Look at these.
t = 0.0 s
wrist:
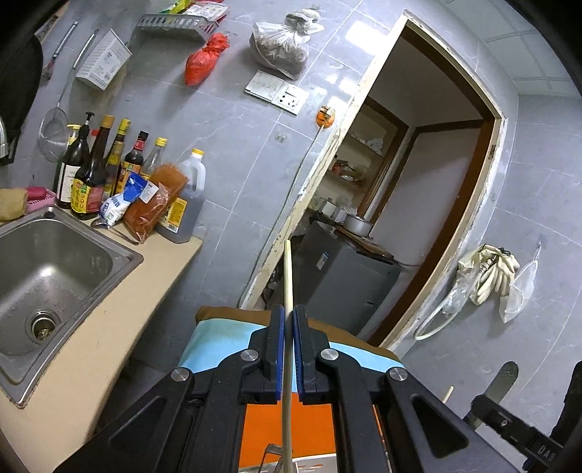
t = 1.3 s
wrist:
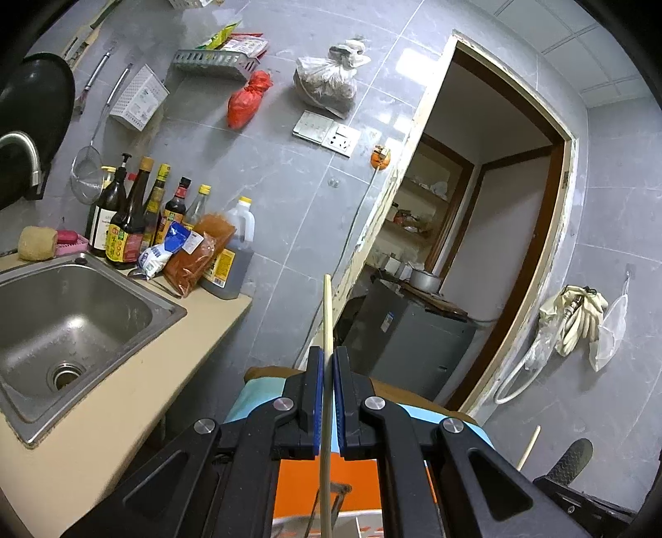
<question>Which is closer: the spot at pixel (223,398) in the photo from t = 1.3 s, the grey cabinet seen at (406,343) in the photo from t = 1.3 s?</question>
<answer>spot at pixel (223,398) in the photo from t = 1.3 s</answer>
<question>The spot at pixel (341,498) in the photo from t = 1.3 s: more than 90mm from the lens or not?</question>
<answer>Yes.</answer>
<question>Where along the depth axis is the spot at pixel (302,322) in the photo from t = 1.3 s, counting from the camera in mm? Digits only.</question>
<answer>721</answer>
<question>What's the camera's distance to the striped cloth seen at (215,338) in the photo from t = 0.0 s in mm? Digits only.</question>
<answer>337</answer>
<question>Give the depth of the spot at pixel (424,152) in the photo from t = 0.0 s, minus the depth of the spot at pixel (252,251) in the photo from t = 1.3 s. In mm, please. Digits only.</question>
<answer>804</answer>
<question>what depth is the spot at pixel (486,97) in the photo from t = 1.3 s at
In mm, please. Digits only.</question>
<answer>1088</answer>
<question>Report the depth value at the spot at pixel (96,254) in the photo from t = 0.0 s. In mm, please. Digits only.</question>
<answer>336</answer>
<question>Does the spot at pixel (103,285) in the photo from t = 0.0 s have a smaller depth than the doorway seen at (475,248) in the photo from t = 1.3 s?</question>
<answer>Yes.</answer>
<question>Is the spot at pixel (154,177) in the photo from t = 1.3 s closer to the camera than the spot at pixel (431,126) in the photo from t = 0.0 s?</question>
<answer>Yes.</answer>
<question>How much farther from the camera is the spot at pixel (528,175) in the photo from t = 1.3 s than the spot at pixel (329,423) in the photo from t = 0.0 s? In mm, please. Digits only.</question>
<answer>801</answer>
